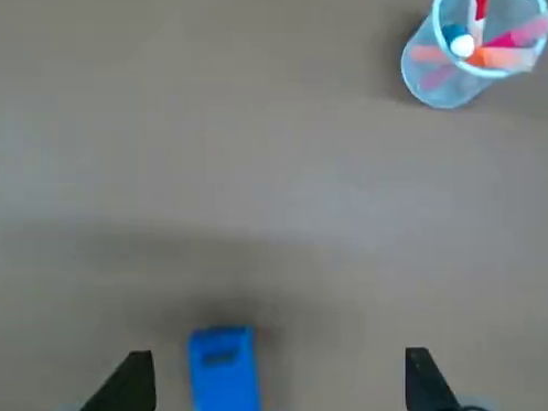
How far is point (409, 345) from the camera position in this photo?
0.384 metres

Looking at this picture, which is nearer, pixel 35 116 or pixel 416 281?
pixel 416 281

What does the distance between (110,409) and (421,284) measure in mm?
327

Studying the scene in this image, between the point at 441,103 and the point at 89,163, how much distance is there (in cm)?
33.1

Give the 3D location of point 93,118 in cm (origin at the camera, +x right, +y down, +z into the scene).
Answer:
(-16.8, -8.2, 41.1)

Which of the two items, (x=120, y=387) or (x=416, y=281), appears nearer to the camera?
(x=120, y=387)

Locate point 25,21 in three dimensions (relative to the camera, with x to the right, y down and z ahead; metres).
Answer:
(-0.234, -0.175, 0.419)

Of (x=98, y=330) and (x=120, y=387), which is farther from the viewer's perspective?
(x=98, y=330)

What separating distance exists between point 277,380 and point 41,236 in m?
0.253

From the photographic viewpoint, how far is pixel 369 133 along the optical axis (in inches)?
15.62

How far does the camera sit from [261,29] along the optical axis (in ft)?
1.336

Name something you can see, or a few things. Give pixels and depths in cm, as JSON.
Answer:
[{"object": "eraser", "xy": [225, 392], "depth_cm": 35.8}]

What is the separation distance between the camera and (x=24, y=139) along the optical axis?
413 millimetres

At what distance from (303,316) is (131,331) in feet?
0.514

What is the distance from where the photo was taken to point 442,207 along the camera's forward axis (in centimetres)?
39.0

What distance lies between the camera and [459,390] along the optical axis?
380 mm

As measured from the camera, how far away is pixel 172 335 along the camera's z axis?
396mm

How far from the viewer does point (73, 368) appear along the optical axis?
0.399 metres
